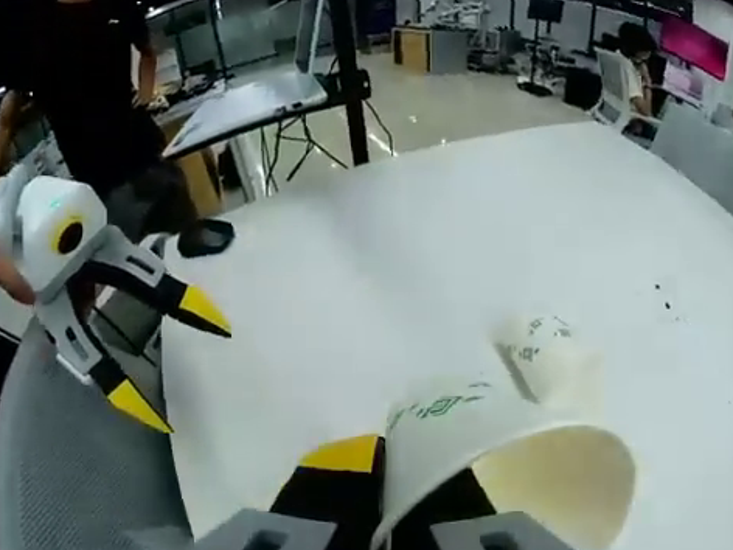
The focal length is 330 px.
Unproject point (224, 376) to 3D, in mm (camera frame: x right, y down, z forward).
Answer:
(-147, 104, 302)

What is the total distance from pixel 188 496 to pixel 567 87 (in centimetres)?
441.4

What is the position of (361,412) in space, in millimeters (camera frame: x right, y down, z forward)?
(-6, 121, 270)

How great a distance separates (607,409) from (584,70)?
160.02 inches

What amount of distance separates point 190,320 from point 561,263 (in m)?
0.42

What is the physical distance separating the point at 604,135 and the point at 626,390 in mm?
808

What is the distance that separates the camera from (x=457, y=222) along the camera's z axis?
439 mm

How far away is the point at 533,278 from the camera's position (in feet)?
1.17

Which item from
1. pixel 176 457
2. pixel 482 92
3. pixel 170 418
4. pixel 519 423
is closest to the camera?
pixel 519 423

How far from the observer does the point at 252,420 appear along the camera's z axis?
0.881ft

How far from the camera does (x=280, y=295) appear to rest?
37.3 centimetres

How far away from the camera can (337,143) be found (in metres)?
2.31

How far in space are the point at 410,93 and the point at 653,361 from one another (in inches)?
141.41

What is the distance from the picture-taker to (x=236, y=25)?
3.66 meters

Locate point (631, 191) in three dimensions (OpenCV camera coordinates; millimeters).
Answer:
(536, -172, 487)

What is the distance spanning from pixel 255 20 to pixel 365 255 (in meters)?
5.39

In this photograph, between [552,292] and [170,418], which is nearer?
[170,418]

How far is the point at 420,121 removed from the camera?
8.340 feet

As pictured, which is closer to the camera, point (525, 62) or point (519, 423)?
point (519, 423)

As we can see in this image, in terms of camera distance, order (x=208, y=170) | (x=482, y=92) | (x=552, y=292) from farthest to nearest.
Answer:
(x=482, y=92) > (x=208, y=170) > (x=552, y=292)

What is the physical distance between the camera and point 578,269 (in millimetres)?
360

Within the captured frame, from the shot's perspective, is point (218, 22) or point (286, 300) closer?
point (286, 300)

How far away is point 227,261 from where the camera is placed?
1.391 feet
